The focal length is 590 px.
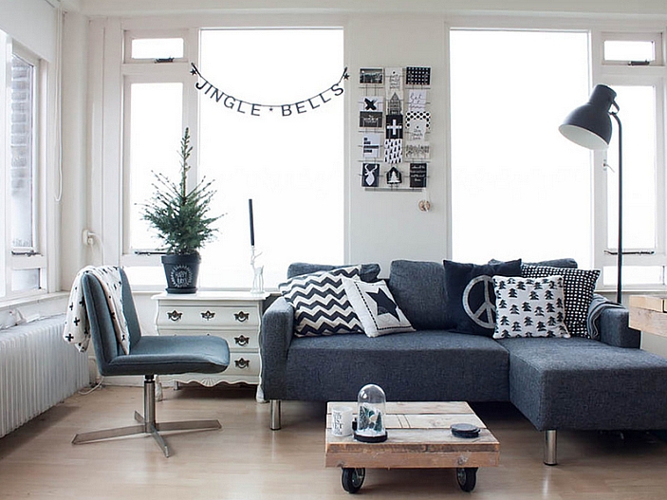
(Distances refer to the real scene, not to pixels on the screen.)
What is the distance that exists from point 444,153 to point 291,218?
1.12 meters

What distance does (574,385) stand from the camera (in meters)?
2.57

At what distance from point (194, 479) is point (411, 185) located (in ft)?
7.54

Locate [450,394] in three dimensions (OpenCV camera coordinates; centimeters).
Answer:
(59, 73, 300)

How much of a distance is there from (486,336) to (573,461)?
831mm

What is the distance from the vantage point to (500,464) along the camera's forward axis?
8.63ft

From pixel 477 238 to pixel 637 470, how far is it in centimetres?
183

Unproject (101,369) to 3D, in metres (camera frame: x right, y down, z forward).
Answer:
(-1.05, 0.54, 2.68)

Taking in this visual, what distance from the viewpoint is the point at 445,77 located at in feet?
13.0

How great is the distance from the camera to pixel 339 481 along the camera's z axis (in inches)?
96.0

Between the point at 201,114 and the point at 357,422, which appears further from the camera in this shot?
the point at 201,114

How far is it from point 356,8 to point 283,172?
118cm

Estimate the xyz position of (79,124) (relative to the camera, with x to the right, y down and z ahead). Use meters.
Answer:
(-1.70, -0.84, 3.96)

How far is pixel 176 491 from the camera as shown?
2.33 meters

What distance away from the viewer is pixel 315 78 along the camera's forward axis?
407 centimetres

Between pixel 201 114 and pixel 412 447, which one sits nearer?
pixel 412 447

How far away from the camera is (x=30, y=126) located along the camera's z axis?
3.67 meters

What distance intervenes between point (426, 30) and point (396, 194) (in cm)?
112

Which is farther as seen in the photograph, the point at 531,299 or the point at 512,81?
the point at 512,81

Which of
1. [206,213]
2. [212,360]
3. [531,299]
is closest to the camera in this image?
[212,360]

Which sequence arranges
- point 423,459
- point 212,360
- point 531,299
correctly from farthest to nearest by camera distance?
point 531,299
point 212,360
point 423,459

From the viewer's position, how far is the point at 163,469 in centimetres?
256

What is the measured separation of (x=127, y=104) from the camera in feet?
13.4
